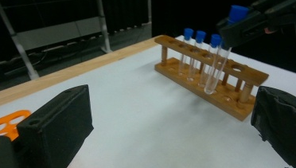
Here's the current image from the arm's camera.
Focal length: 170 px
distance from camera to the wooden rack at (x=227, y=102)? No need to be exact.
322 millimeters.
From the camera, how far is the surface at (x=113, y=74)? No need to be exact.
440 millimeters.
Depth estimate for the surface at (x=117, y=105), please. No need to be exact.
347 millimeters.
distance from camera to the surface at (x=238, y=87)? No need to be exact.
341 millimeters.
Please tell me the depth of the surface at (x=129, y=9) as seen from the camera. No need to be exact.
2441 millimeters.
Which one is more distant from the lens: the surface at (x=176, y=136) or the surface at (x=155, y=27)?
The surface at (x=155, y=27).
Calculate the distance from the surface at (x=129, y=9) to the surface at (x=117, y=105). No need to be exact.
2364 millimeters.
